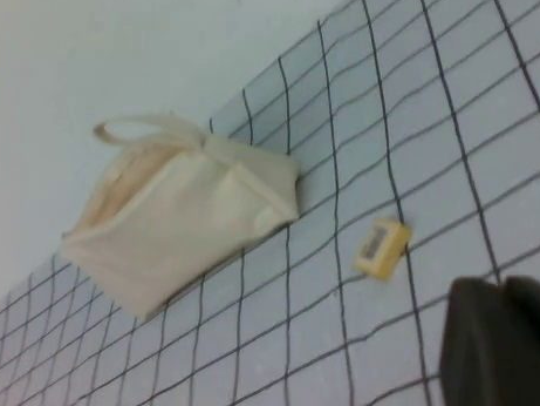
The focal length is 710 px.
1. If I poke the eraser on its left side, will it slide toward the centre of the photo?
no
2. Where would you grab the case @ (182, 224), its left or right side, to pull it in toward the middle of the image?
right
